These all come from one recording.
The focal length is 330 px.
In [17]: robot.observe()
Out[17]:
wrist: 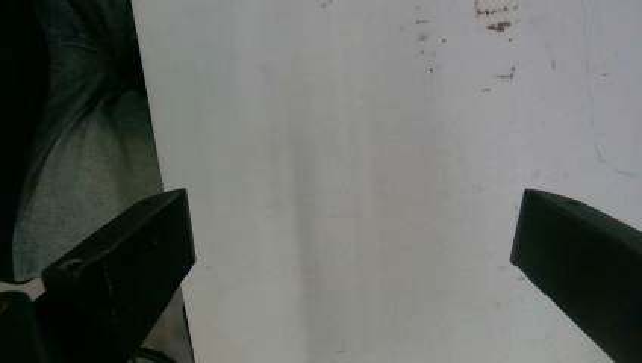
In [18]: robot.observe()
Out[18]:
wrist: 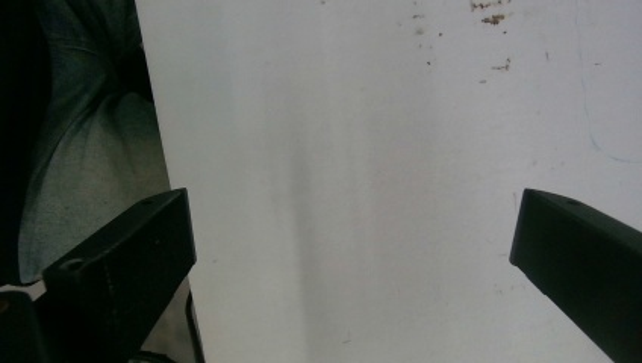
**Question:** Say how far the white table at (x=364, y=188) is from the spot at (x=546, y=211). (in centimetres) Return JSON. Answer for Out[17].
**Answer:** {"answer_cm": 14.2}

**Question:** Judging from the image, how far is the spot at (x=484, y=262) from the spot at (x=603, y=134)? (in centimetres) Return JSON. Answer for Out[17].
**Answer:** {"answer_cm": 12.4}

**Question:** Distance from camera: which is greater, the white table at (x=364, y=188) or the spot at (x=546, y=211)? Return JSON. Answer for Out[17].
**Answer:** {"answer": "white table at (x=364, y=188)"}

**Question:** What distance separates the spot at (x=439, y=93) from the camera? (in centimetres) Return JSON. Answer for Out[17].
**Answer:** {"answer_cm": 22.3}

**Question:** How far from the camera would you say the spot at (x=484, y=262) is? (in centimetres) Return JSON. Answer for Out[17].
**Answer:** {"answer_cm": 23.3}

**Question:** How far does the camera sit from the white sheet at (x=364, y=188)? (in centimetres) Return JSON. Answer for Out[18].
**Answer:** {"answer_cm": 22.8}

